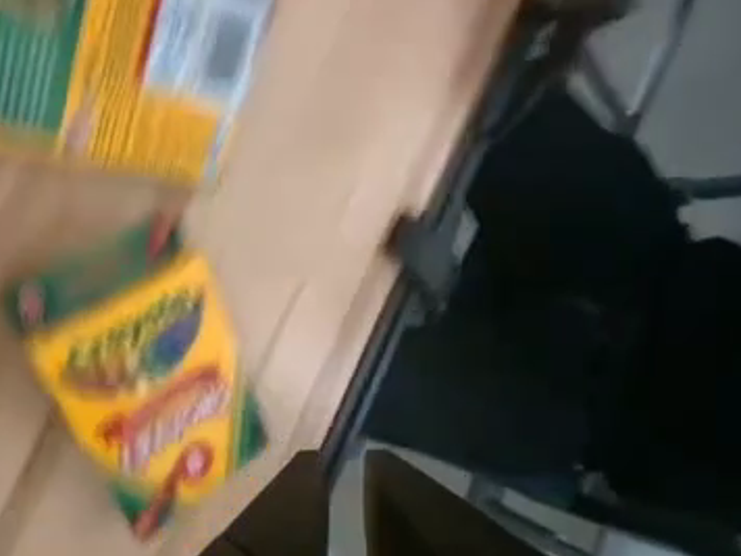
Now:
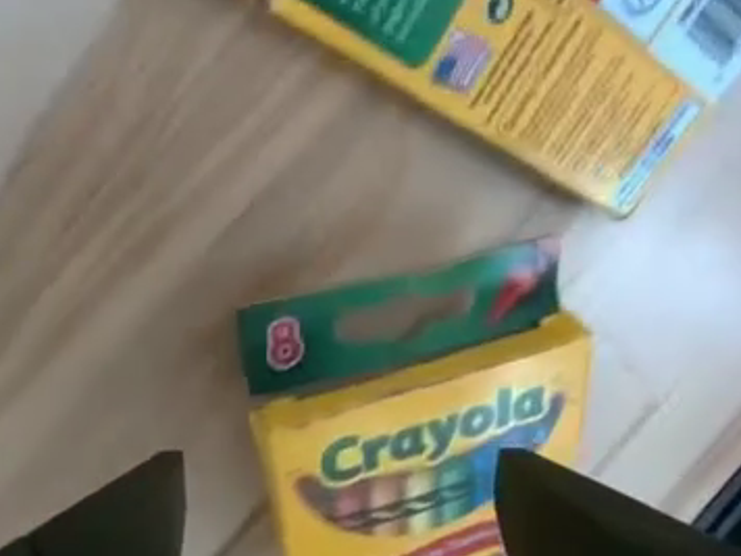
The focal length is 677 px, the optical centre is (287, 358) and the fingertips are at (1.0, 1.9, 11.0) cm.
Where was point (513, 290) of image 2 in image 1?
[154, 245]
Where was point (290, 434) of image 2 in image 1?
[43, 348]
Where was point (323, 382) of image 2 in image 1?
[57, 318]
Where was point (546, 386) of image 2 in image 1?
[189, 288]
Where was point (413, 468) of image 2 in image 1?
[125, 353]
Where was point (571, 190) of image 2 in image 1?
[173, 184]
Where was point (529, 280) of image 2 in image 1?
[164, 236]
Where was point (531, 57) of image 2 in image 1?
[116, 124]
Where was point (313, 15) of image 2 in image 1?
out of view
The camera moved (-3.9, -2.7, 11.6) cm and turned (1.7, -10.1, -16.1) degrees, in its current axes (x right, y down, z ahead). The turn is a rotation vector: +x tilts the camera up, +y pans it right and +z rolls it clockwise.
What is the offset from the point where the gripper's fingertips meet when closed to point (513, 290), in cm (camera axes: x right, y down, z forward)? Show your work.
In image 1: (154, 245)
Lens distortion: small
Corrected for the turn = (154, 245) rotated by (-1.7, 10.1, 16.1) degrees = (307, 252)
Disparity in x = 307 - 513 = -206 px
Pixels from centre = 307 - 287 = 20 px
Depth = (focal length · move right - pixels from centre · move ahead) / disparity = (677 · (-3.9) - 20 · 11.6) / (-206) = (-2640.3 - 232) / (-206) = -2872.3 / (-206) = 13.9 cm
Right of the camera = (x - centre x) · depth / focal length = (513 - 287) · 13.9 / 677 = 4.6 cm
Down from the camera = (y - centre y) · depth / focal length = (290 - 358) · 13.9 / 677 = -1.4 cm
Offset = (right, down, depth) - fingertips = (4.6, -1.4, 13.9) - (1.0, 1.9, 11.0) = (3.6, -3.3, 2.9) cm
Is that point where the fingertips would close? no
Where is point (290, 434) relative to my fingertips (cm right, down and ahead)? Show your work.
In image 1: (43, 348)
Lens distortion: small
Corrected for the turn = (43, 348) rotated by (-1.7, 10.1, 16.1) degrees = (179, 320)
Disparity in y = 320 - 434 = -114 px
Pixels from centre = 320 - 358 = -38 px
Depth = (focal length · move down - pixels from centre · move ahead) / disparity = (677 · (-2.7) - (-38) · 11.6) / (-114) = (-1827.9 - (-440.8)) / (-114) = -1387.1 / (-114) = 12.2 cm
Right of the camera = (x - centre x) · depth / focal length = (290 - 287) · 12.2 / 677 = 0.1 cm
Down from the camera = (y - centre y) · depth / focal length = (434 - 358) · 12.2 / 677 = 1.4 cm
Offset = (right, down, depth) - fingertips = (0.1, 1.4, 12.2) - (1.0, 1.9, 11.0) = (-0.9, -0.5, 1.2) cm
Is that point where the fingertips would close? maybe
